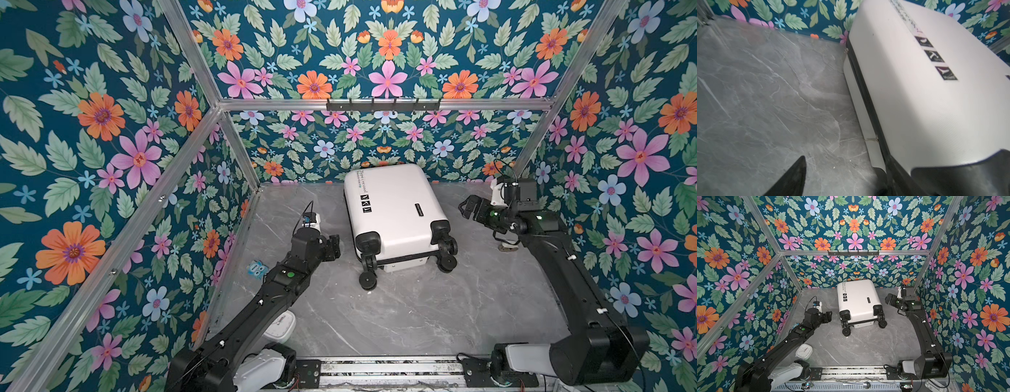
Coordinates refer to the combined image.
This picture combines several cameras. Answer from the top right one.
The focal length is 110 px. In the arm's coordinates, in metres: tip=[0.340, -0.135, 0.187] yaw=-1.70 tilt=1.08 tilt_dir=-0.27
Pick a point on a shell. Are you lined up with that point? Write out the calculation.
Shell: at (925, 102)
Where the gripper would land, going straight down: (825, 171)
Error right in the picture: about 0.078 m
Error up in the picture: about 0.051 m
Picture right, in the arm's axes = (cos(yaw), sin(yaw)) = (cos(-1.70), sin(-1.70)) = (-0.129, -0.992)
Picture up, in the arm's axes = (-sin(yaw), cos(yaw)) = (0.992, -0.129)
Move = error right * picture right + error up * picture up = 0.078 * (-0.129, -0.992) + 0.051 * (0.992, -0.129) = (0.041, -0.084) m
New position = tip + move = (0.340, -0.135) + (0.041, -0.084) = (0.381, -0.219) m
Distance to move = sqrt(0.041^2 + (-0.084)^2) = 0.093 m
Lined up (within 0.02 m)? 0.093 >= 0.02, so no
